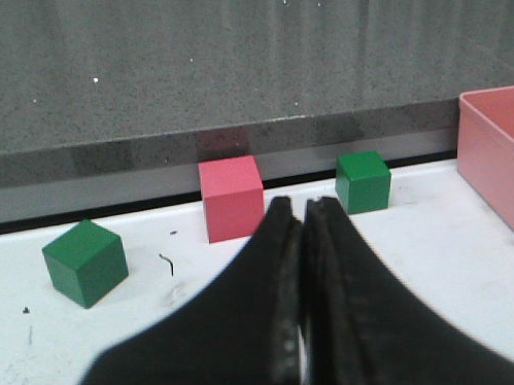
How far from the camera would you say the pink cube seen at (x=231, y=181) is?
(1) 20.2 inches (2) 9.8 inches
1
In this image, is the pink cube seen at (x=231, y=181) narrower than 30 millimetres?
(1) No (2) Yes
1
